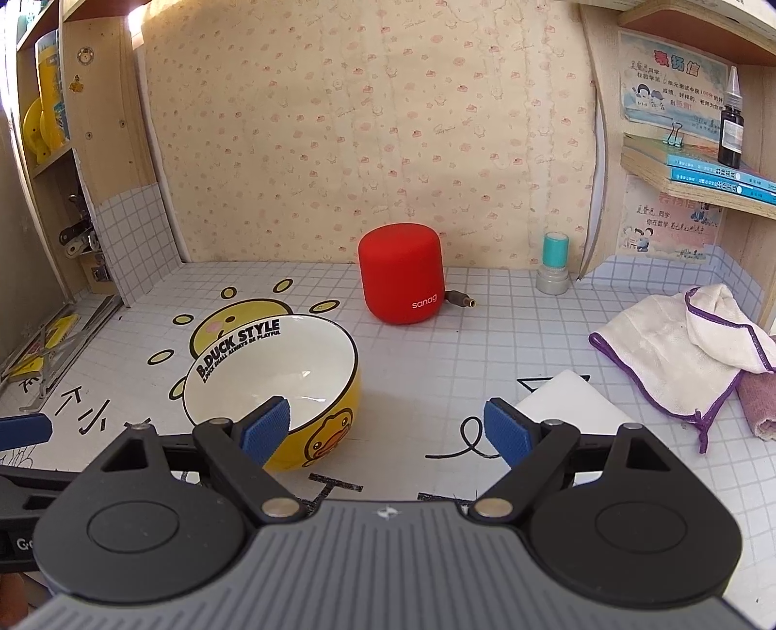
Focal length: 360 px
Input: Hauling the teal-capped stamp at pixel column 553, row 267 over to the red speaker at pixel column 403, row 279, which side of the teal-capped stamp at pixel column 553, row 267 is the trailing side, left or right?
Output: Right
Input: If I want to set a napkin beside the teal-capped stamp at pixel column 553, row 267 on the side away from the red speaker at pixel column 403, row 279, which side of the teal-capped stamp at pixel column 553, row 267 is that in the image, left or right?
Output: Right
